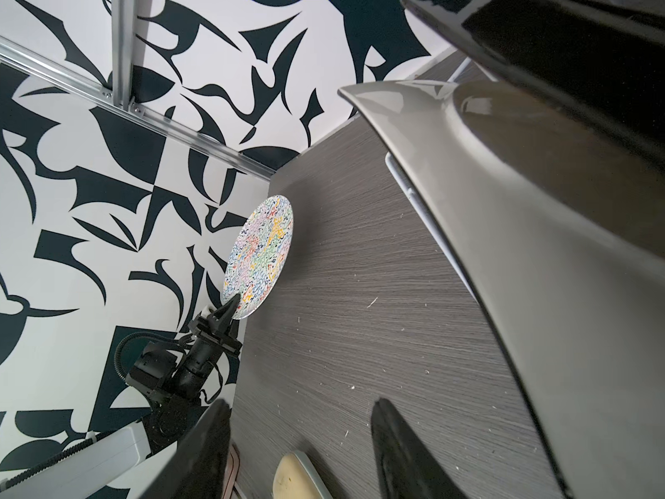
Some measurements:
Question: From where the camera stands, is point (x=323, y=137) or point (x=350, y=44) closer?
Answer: point (x=350, y=44)

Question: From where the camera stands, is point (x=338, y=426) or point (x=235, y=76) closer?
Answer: point (x=338, y=426)

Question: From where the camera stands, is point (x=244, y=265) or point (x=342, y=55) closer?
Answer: point (x=342, y=55)

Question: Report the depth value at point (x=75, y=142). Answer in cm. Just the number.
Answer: 56.2

